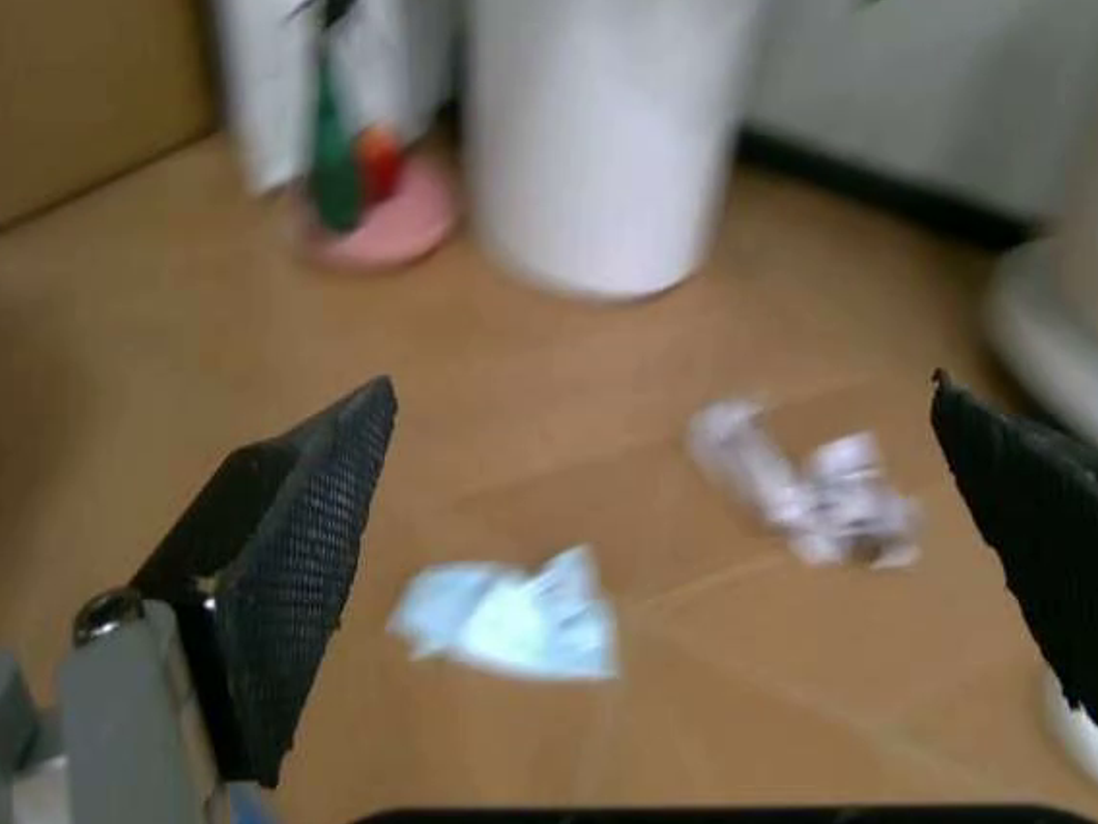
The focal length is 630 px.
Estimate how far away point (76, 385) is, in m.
0.599
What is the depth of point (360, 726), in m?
0.443
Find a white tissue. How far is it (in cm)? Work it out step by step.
Position in the image: (505, 618)
Endpoints: (393, 631), (611, 611)
Size in pixels = √((611 − 393)² + (631 − 611)²) = 219 px
Real size ≈ 17.6 cm
Depth = focal length × real size / size in pixels = 630 × 17.6 / 219 = 50.6 cm
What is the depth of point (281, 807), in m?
0.404
